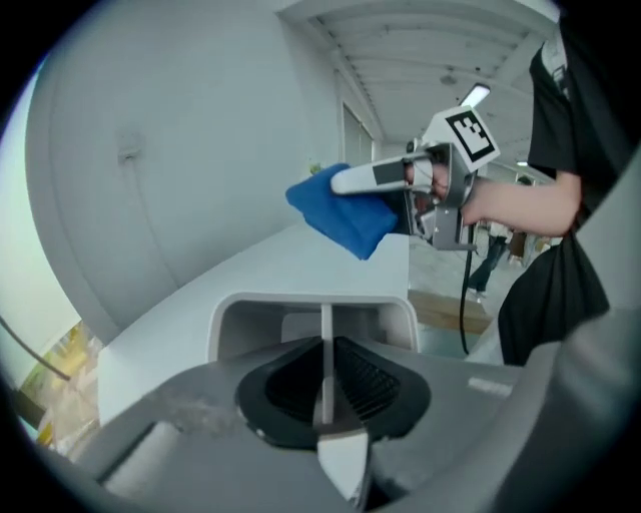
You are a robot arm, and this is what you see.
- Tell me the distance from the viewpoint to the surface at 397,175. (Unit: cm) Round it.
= 13
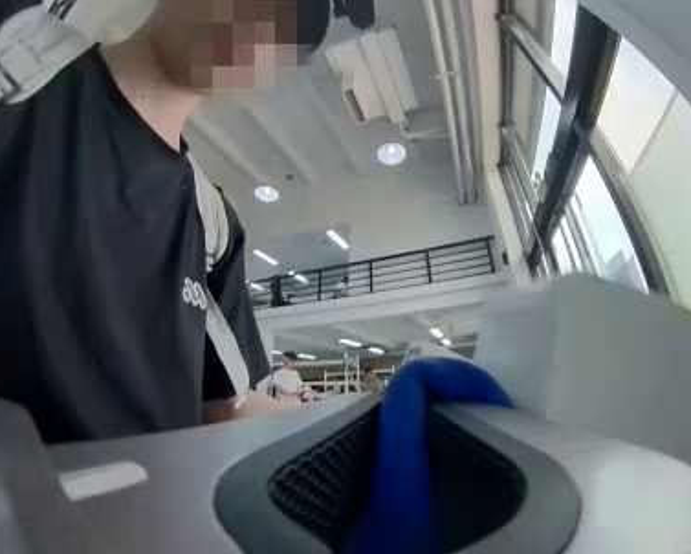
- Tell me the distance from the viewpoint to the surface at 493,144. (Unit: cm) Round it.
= 360
